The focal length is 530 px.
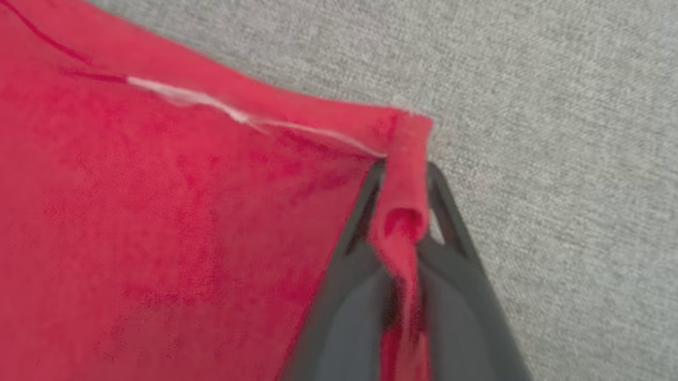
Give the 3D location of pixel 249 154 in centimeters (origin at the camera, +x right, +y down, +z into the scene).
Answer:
(-2.0, -0.8, 12.1)

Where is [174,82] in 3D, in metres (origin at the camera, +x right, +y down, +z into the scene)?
(-0.037, -0.025, 0.121)

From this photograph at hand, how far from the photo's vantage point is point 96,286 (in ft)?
0.397

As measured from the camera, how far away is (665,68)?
5.13 inches

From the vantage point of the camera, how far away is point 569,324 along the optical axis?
0.422 feet

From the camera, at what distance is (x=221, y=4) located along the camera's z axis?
0.419 feet

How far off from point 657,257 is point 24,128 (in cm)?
15.2

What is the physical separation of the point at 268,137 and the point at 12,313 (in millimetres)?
65

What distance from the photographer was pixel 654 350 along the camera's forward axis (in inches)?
5.08

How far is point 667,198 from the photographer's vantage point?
0.424 ft

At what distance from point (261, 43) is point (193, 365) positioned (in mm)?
74

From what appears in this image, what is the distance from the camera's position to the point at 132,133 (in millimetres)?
122

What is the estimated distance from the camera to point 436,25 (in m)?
0.129

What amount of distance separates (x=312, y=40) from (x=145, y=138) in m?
0.045

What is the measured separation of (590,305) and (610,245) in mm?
16

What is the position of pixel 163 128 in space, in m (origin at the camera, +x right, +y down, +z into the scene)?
(-0.039, -0.014, 0.122)

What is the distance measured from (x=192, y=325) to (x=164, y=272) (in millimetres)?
13

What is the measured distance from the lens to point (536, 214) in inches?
5.06
